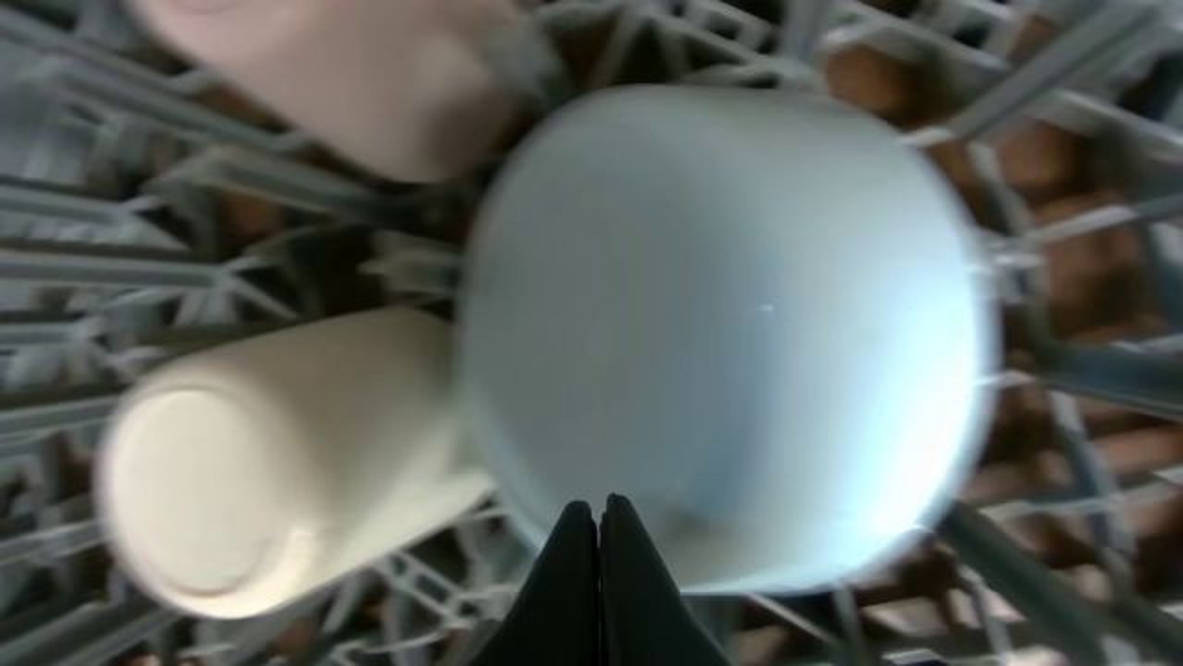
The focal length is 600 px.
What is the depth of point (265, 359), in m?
0.130
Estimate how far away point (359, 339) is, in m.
0.157
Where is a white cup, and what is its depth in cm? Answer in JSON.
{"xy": [285, 463], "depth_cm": 11.8}
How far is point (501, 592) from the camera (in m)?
0.209
